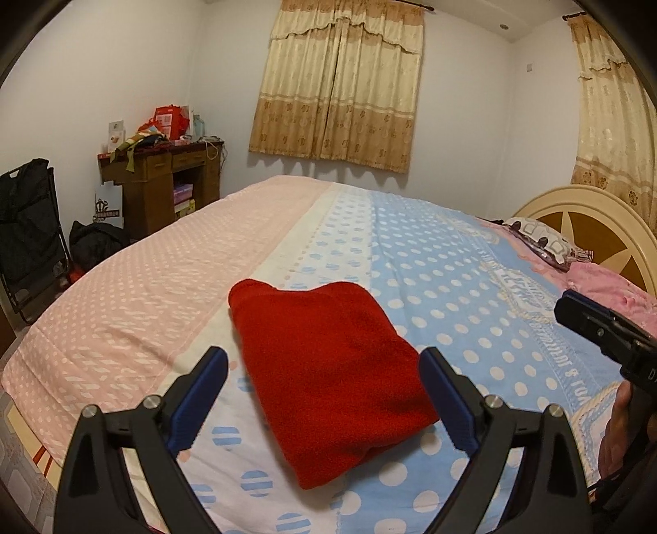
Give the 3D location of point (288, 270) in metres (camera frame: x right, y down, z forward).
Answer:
(-0.063, -0.020, 0.480)

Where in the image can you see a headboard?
(587, 222)

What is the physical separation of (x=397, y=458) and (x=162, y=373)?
0.266 meters

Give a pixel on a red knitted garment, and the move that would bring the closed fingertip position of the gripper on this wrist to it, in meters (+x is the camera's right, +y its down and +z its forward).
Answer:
(328, 369), offset (0.007, 0.045, 0.086)

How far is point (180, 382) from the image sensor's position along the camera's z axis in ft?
0.248

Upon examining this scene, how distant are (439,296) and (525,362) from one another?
22.6cm

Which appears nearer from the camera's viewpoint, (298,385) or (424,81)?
(298,385)

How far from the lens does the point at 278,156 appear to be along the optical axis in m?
2.168

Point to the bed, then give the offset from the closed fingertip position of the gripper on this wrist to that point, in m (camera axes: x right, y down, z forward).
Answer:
(451, 288), offset (0.294, -0.018, 0.382)

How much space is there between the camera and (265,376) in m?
0.213

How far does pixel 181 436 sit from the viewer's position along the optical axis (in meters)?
0.060

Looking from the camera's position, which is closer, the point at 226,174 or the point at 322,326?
the point at 322,326

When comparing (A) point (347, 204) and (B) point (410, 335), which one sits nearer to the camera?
(B) point (410, 335)

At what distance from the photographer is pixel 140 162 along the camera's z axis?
1182 millimetres

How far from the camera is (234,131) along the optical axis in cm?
207.6

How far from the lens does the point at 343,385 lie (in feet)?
0.670

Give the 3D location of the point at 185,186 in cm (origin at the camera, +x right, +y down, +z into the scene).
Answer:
(-117.5, -81.5, 182.4)

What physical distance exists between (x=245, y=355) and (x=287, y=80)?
2.435 meters

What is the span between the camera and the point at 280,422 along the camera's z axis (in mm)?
181

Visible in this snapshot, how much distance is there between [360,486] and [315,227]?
2.068 ft
